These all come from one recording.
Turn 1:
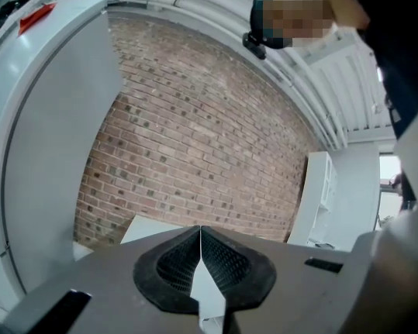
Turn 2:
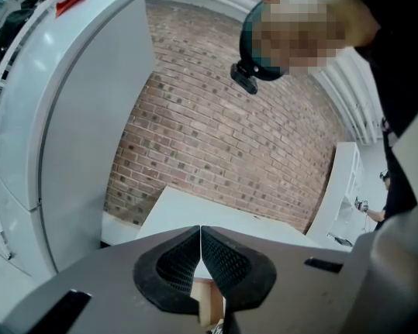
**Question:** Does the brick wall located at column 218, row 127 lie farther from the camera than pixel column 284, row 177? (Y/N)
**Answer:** N.

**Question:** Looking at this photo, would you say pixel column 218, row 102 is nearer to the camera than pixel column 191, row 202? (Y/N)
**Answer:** N.

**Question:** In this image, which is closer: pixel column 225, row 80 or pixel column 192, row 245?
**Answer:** pixel column 192, row 245

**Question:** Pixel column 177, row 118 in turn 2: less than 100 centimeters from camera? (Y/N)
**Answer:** Y.

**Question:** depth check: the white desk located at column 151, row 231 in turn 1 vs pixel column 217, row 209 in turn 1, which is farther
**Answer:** pixel column 217, row 209 in turn 1

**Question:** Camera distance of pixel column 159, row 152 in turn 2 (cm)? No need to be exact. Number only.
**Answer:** 72

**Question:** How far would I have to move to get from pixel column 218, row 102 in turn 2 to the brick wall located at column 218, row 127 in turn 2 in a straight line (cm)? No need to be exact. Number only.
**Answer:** 19

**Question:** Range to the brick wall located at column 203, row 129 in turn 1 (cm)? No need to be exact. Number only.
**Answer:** 82

